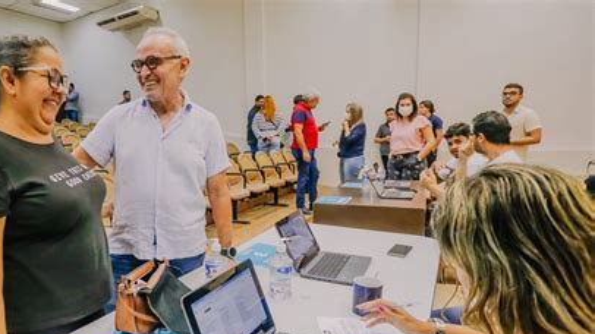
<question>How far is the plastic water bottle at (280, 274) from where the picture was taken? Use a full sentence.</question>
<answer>In this image, the depth of the plastic water bottle at (280, 274) is roughly 150.8cm.</answer>
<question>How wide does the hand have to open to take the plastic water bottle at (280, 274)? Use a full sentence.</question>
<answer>To grasp the plastic water bottle at (280, 274), the gripper must open about 5.9cm.</answer>
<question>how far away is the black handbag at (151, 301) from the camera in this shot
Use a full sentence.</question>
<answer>The z-distance from the camera to the black handbag at (151, 301) is 122.6cm.</answer>
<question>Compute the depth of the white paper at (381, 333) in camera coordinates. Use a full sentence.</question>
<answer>The estimated depth of the white paper at (381, 333) from the camera is 129.5cm.</answer>
